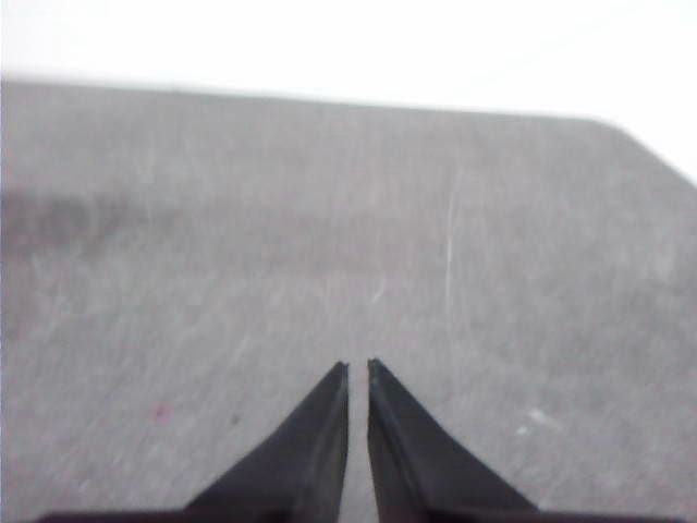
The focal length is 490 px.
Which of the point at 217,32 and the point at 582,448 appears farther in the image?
the point at 217,32

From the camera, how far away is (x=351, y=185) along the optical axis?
474 mm

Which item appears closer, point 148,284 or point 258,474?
point 258,474

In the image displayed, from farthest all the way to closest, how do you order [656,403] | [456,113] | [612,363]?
[456,113] → [612,363] → [656,403]

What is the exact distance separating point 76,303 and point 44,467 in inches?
4.59

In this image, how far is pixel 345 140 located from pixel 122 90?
322mm

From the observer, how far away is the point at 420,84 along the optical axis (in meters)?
0.68

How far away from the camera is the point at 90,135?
52.8cm

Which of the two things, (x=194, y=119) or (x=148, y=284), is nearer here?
(x=148, y=284)

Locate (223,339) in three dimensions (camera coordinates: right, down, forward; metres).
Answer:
(-0.079, 0.046, 0.289)

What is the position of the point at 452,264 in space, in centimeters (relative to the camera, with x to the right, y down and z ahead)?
(7.2, 0.3, 37.3)

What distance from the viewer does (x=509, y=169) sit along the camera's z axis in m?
0.54

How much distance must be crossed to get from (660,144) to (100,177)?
2.381 ft

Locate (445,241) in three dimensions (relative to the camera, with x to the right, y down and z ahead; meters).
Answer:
(0.072, -0.015, 0.400)

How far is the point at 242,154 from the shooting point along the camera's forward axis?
519mm

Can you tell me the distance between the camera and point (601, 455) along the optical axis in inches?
9.56

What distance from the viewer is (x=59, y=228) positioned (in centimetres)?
37.4

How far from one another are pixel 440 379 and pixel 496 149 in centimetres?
38.3

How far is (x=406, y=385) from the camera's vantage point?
270 millimetres

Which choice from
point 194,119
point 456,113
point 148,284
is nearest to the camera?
point 148,284

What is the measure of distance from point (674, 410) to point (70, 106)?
669 millimetres

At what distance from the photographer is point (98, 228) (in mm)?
378

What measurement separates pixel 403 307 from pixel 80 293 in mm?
206
